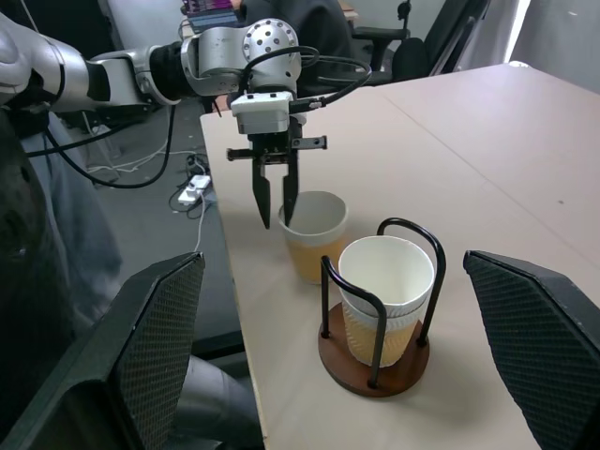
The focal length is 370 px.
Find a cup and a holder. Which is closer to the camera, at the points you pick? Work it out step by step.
Cup: at (315, 219), depth ≈ 41.6 cm
Holder: at (347, 370), depth ≈ 32.9 cm
Compare the depths: 32.9 < 41.6
Answer: holder
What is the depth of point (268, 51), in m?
0.367
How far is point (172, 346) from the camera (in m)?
0.079
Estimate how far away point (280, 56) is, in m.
0.369
